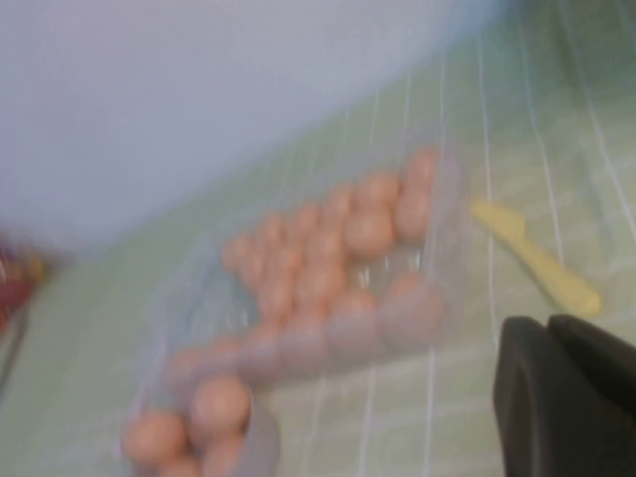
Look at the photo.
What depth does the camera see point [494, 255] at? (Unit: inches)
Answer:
16.8
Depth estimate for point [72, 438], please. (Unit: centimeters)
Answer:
68.3
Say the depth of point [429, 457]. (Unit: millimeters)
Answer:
356
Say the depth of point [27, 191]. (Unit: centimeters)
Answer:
99.8
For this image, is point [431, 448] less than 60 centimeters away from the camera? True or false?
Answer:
True.
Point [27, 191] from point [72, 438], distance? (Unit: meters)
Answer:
0.483
